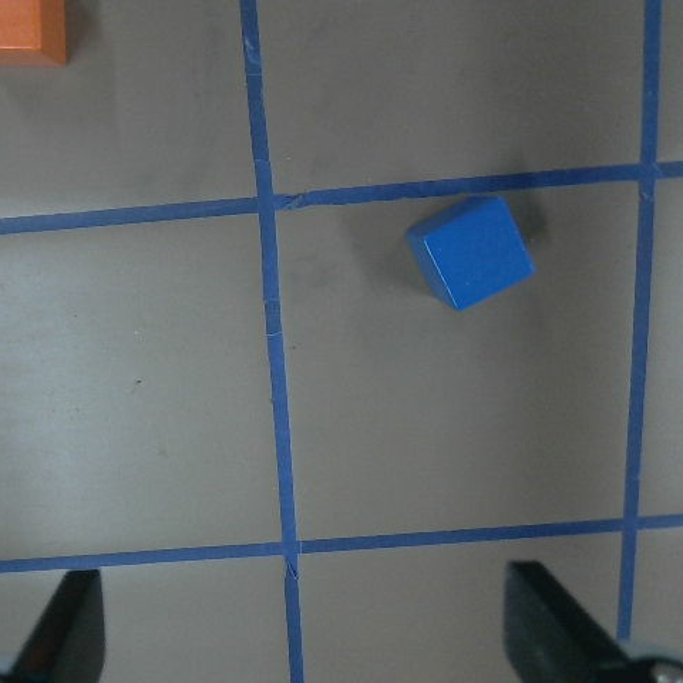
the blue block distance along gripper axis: 22.0 centimeters.
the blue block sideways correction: Right 11.1 centimeters.
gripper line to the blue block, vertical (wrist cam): Up 8.4 centimeters.
